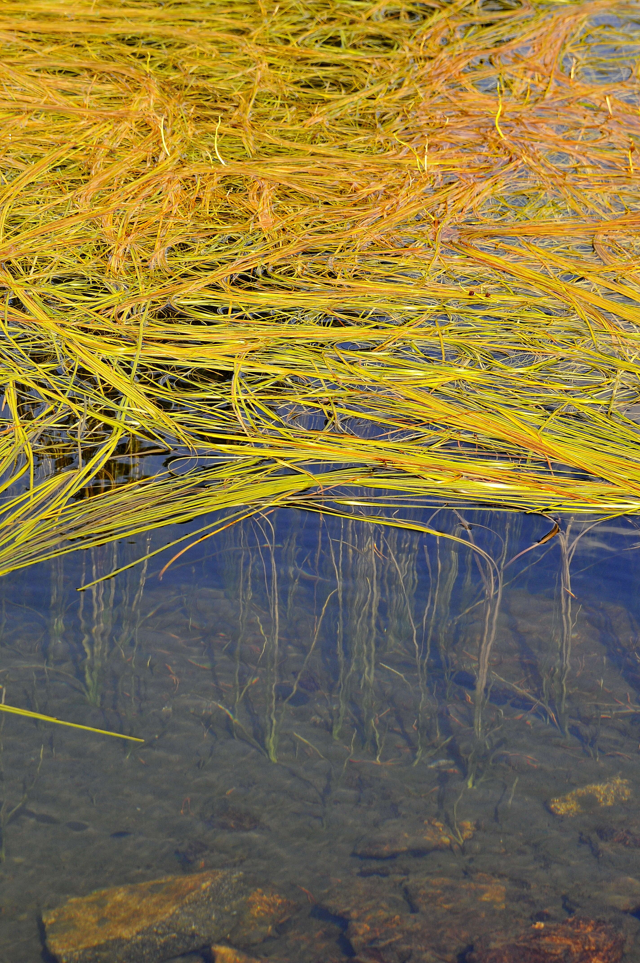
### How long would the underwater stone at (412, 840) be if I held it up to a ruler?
Probably 0.21m.

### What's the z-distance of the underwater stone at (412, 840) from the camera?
Its depth is about 1.94m.

